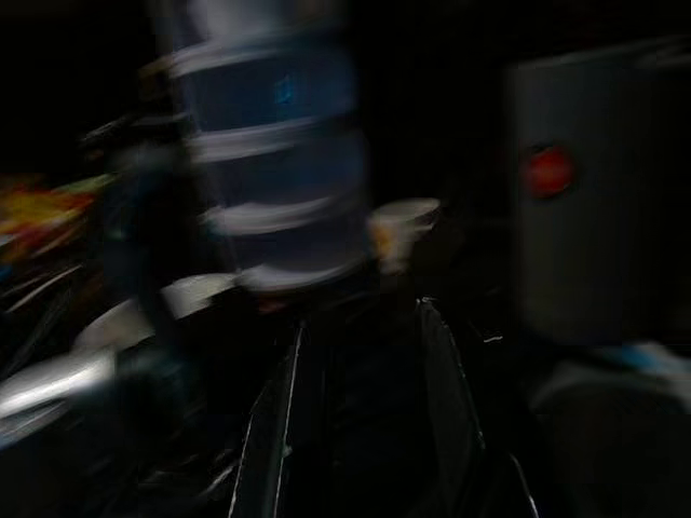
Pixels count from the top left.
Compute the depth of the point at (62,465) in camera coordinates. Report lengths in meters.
approximately 0.180m
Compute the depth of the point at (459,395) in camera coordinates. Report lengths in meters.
approximately 0.072m
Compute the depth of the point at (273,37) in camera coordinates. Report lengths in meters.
approximately 0.485m
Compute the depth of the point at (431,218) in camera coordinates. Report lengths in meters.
approximately 0.565m
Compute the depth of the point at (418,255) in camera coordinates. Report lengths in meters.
approximately 0.553m
